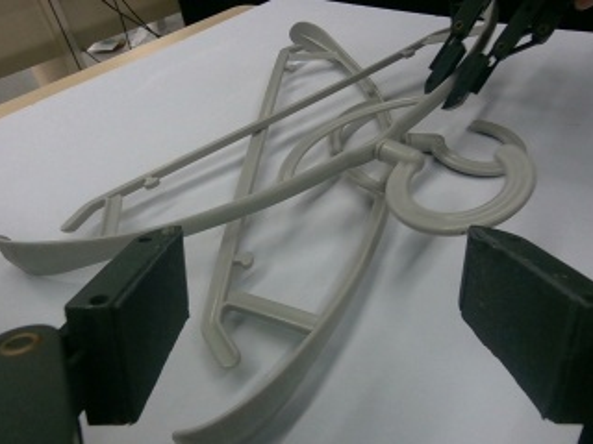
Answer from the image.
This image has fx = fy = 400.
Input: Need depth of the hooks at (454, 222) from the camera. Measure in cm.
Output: 20.0 cm
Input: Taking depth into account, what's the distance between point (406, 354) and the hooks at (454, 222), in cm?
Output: 6.8 cm
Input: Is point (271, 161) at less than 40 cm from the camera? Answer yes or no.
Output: yes
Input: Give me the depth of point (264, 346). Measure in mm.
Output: 191 mm
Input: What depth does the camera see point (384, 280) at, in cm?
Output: 21.5 cm
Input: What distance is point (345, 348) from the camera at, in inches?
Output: 7.4 in
